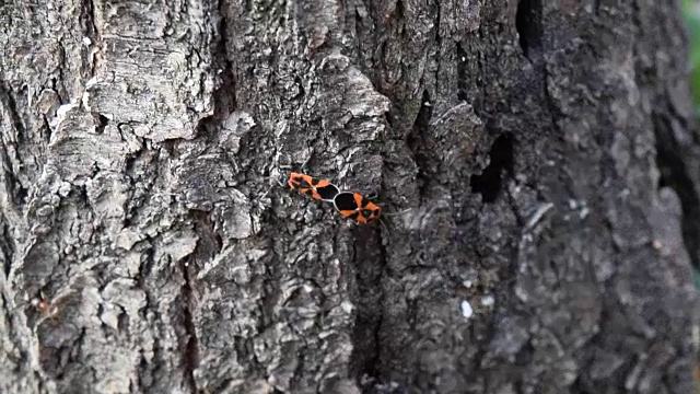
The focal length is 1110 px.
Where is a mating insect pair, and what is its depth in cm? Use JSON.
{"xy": [336, 197], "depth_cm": 23.5}
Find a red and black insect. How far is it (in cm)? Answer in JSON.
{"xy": [313, 186], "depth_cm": 23.3}
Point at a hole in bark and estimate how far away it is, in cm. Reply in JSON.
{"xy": [494, 169], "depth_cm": 25.8}
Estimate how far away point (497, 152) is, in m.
0.26
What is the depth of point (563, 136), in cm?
26.3
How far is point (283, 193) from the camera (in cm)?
23.4
